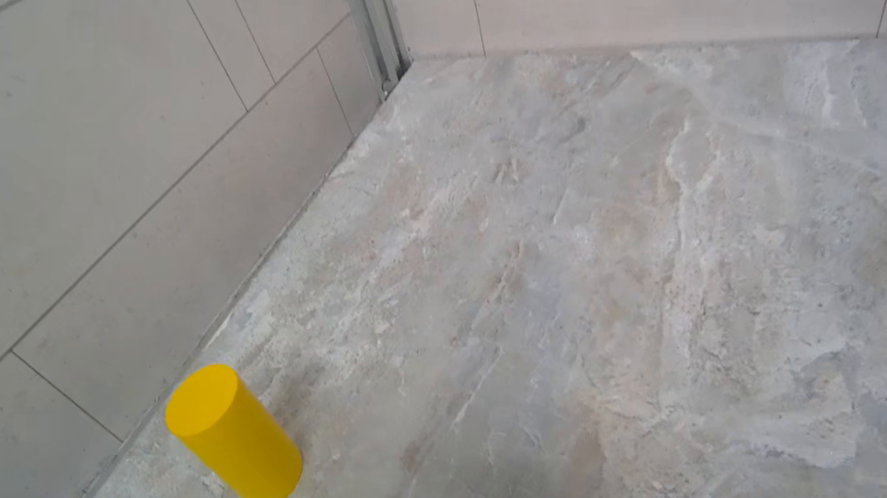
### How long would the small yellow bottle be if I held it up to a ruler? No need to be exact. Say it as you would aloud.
Sixty-three millimetres

